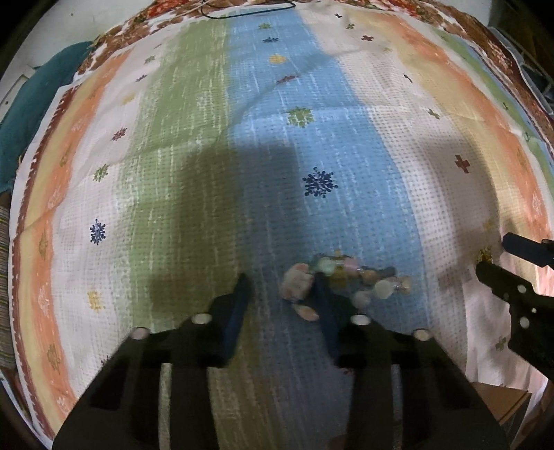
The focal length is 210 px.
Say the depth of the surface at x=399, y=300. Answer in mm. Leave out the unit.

112

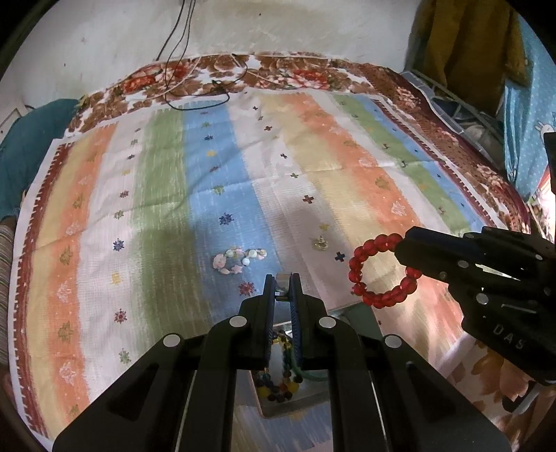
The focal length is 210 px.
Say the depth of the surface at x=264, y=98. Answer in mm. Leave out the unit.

560

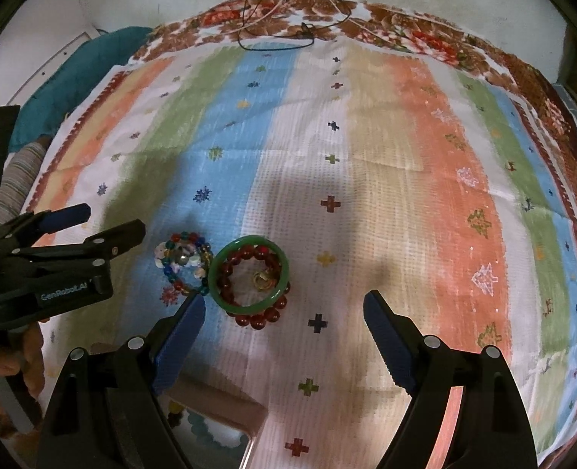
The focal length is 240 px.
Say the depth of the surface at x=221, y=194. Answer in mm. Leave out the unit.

246

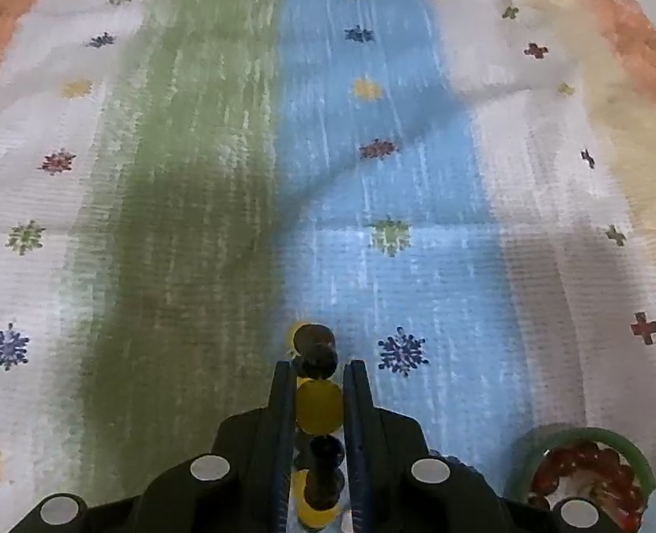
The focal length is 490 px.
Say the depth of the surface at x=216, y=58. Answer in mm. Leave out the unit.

296

